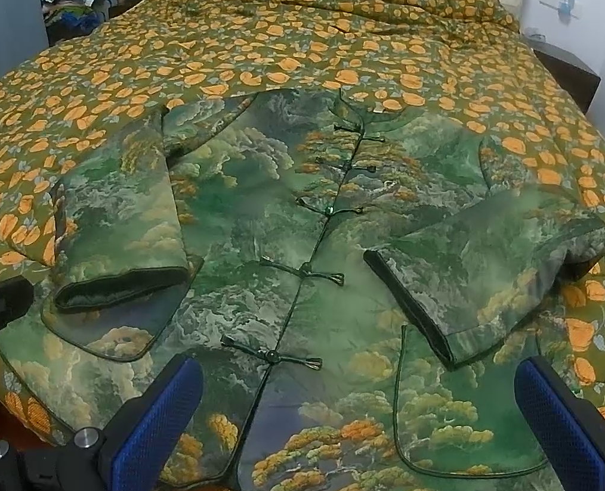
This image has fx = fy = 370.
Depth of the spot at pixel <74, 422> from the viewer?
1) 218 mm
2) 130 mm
1) 218 mm
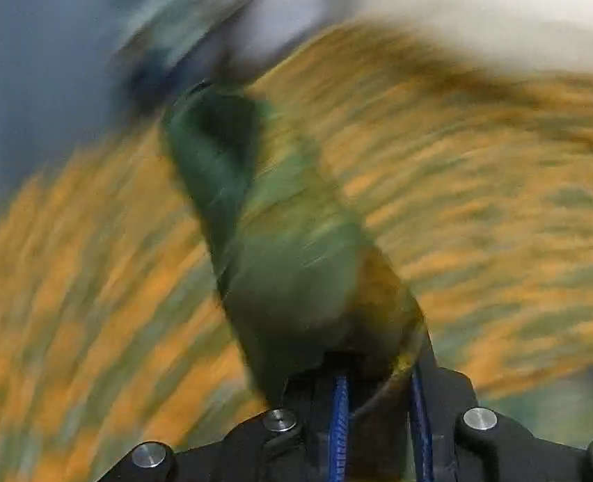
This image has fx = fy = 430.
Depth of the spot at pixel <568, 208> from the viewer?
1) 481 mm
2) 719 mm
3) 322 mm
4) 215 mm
2) 719 mm
